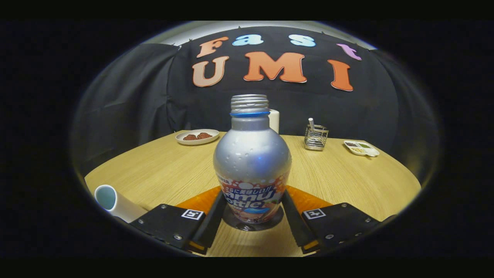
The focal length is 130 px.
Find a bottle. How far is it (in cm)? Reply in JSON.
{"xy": [252, 155], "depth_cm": 8.5}
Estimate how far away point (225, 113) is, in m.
0.714
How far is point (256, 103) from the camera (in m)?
0.087
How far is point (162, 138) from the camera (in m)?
0.572
